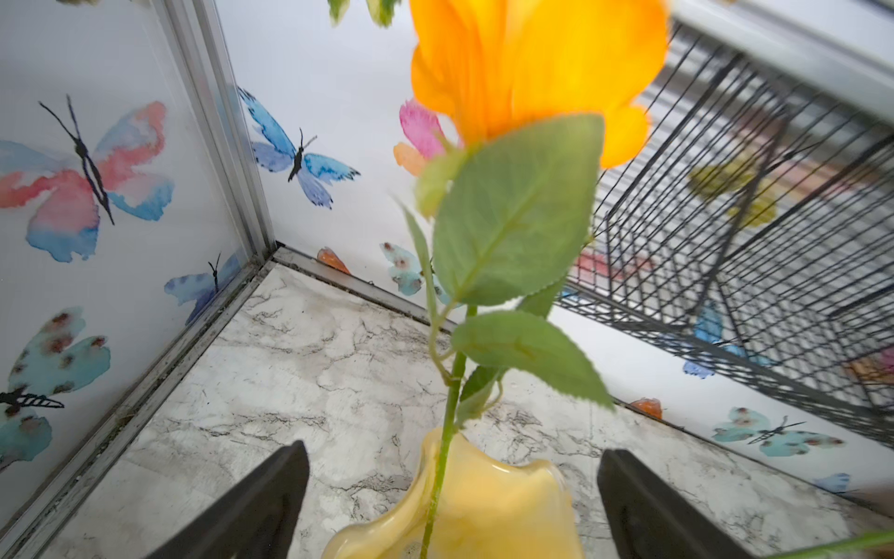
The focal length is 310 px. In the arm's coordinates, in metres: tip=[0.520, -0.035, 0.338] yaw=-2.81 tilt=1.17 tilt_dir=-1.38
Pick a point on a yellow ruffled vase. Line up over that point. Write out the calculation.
Yellow ruffled vase: at (504, 507)
Spot straight below the gripper: (400, 500)
Error right in the image ≈ 0.062 m
Error up in the image ≈ 0.000 m
Image right, in the arm's axes = (cos(yaw), sin(yaw)) = (cos(-2.81), sin(-2.81)) = (-0.946, -0.326)
Image up, in the arm's axes = (-sin(yaw), cos(yaw)) = (0.326, -0.946)
Move = error right × image right + error up × image up = 0.062 × (-0.946, -0.326) + 0.000 × (0.326, -0.946) = (-0.059, -0.020) m
Target = tip + move = (0.520, -0.035) + (-0.059, -0.020) = (0.461, -0.055) m
Distance to move = √((-0.059)² + (-0.020)²) = 0.062 m
Already lined up (within 0.02 m)? 0.062 ≥ 0.02, so no
